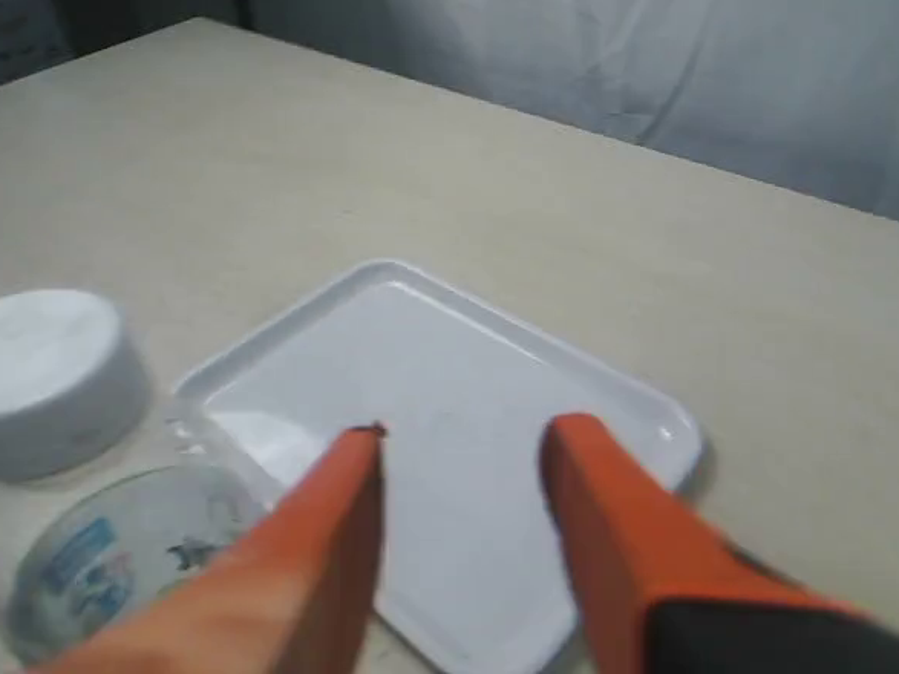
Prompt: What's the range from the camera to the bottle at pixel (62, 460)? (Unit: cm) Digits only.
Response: 15.6

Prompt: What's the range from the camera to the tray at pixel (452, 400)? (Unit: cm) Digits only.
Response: 44.1

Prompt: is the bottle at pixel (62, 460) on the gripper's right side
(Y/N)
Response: N

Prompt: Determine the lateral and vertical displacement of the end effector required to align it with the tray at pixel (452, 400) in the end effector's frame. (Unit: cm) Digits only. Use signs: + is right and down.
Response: (-0.6, 14.9)

